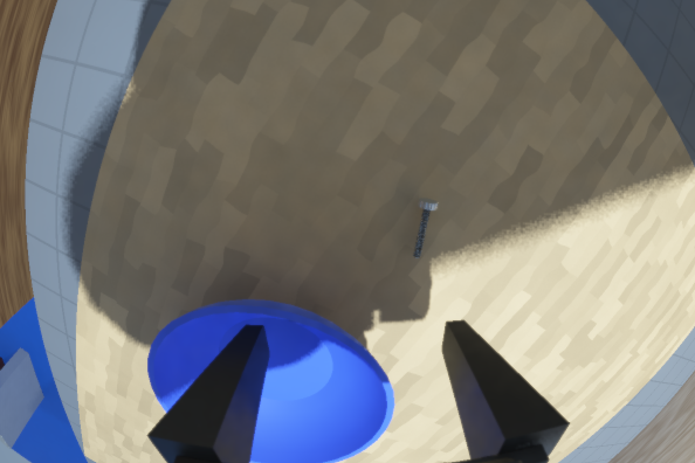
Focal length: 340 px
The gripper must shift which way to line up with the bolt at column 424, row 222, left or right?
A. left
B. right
B
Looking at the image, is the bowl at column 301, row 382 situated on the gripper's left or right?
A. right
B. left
B
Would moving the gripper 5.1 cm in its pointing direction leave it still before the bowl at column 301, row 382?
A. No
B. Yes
A
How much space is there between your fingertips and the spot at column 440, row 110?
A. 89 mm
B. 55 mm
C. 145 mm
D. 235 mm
A
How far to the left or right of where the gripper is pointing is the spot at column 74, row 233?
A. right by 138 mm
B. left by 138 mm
B
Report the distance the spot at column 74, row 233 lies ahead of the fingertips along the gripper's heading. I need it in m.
0.023 m
